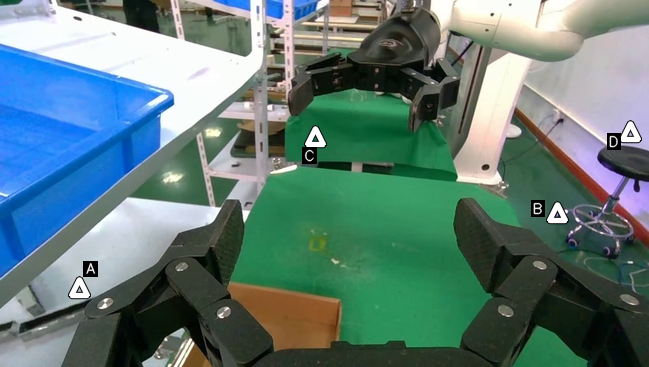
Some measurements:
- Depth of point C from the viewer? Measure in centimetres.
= 160.9
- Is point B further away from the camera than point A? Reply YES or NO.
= YES
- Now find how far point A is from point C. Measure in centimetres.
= 111.6
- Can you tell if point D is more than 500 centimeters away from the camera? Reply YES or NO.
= NO
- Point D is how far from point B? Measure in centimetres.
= 89.6
